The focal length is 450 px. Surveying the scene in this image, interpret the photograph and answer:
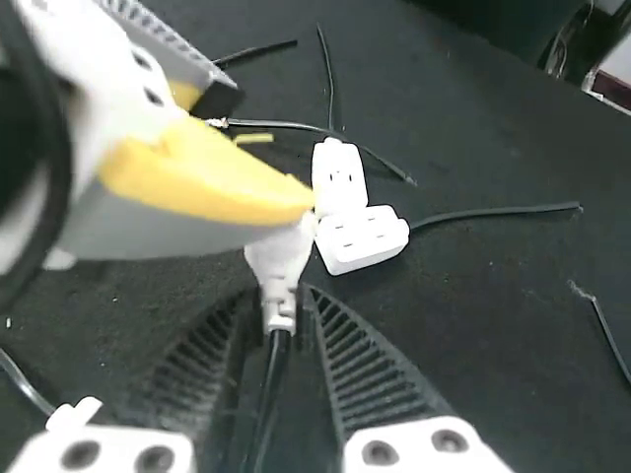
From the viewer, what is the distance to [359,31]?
1.231ft

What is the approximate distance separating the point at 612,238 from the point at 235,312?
292 millimetres

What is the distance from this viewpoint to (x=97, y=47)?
6.6cm

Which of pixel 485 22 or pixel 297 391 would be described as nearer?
pixel 297 391

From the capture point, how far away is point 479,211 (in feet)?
0.976

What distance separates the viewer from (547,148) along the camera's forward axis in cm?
33.5

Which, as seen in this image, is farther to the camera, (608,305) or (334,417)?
(608,305)

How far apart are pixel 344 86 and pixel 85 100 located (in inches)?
11.60

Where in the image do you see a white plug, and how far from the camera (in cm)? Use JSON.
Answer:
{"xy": [279, 259], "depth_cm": 12.2}

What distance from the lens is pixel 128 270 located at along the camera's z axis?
0.247 metres

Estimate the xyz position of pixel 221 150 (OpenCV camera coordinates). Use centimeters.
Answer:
(-1.9, -1.7, 9.4)

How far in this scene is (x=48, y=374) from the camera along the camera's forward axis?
21.6cm

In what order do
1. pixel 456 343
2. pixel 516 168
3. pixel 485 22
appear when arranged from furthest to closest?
1. pixel 485 22
2. pixel 516 168
3. pixel 456 343

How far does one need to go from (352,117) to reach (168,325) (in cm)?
19.1

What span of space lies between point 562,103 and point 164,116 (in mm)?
375

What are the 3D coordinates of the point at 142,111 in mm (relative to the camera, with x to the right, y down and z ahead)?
(-26, -19, 71)

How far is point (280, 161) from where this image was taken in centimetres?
29.7

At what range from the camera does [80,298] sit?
236 mm
